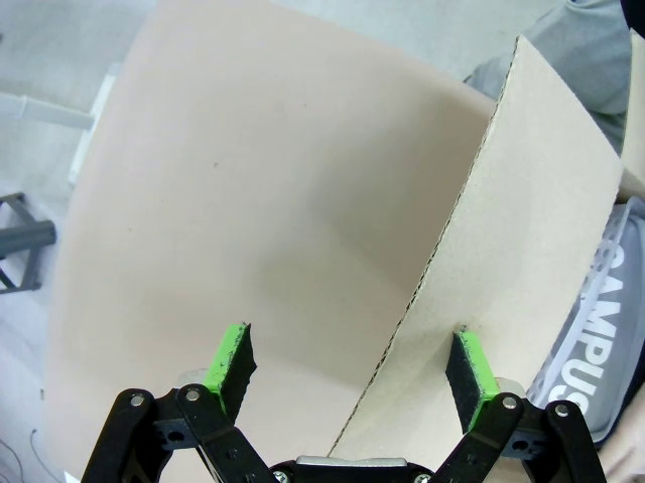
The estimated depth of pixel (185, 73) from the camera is 26.7 cm.
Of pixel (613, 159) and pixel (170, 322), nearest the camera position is pixel (613, 159).
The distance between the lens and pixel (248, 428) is 31.0 cm.
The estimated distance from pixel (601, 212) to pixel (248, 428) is 33.0 cm.
